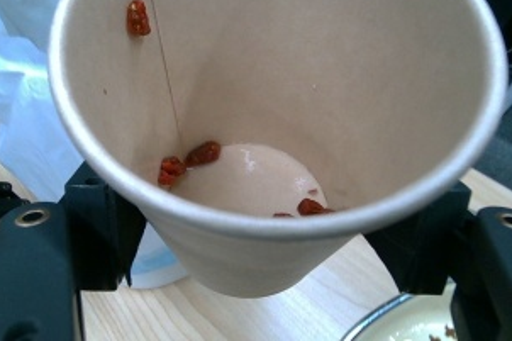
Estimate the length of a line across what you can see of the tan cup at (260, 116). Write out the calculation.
Physical size ≈ 6.5 cm
Endpoints: (60, 116), (500, 116)
Size in pixels = 500 - 60 = 440 px
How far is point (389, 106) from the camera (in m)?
0.086
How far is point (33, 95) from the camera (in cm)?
14.3
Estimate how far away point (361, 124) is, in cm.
9.7
